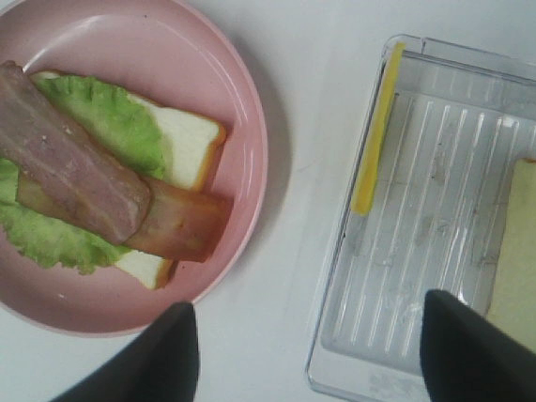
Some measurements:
tool tip to the pink plate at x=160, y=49, in tool frame
Answer in centimetres. Answer in JSON. Use signs: + is right and up and forward.
=> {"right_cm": -8.4, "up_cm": 6.0, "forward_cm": 21.3}
